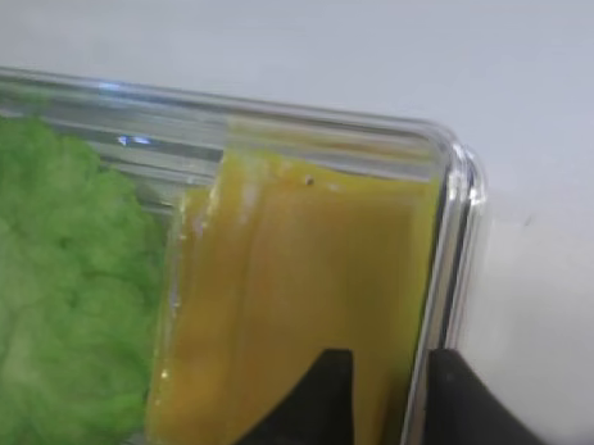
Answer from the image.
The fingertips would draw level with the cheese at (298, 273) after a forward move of 5 cm.
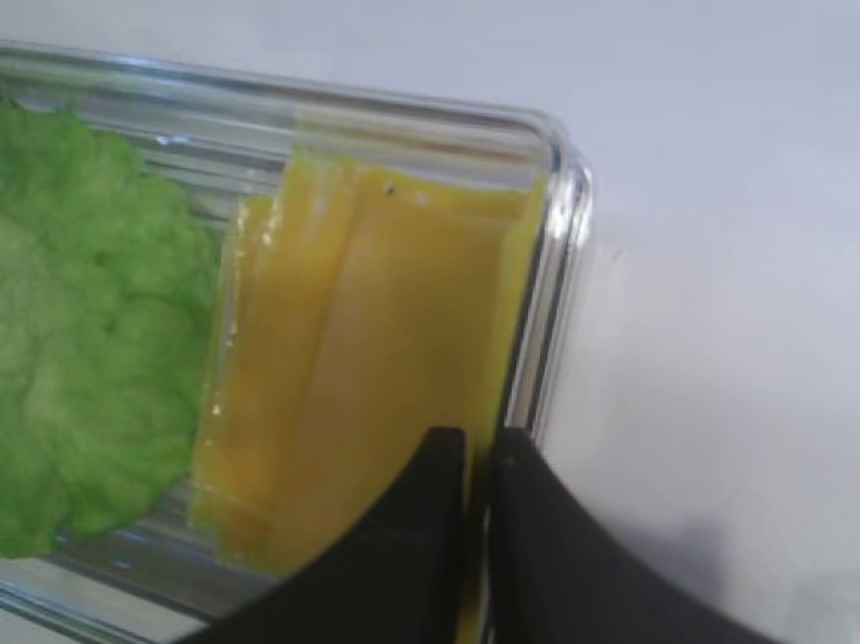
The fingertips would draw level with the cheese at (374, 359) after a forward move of 5 cm.
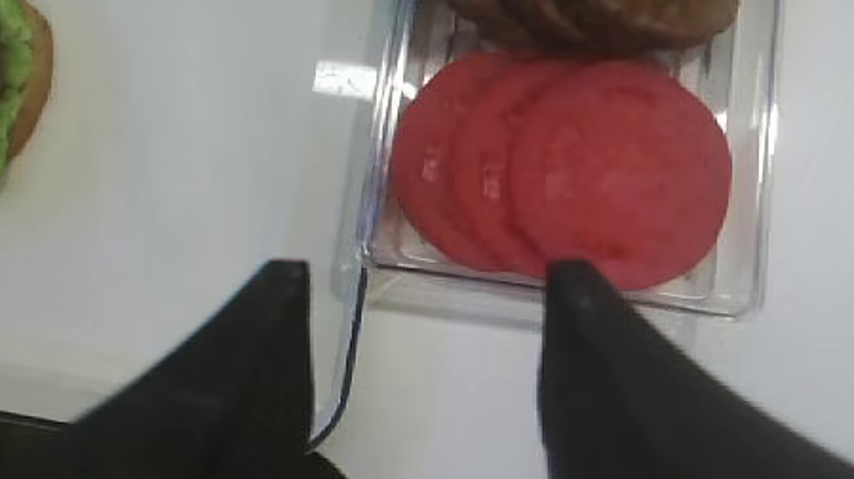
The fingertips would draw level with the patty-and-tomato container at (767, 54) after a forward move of 24 cm.
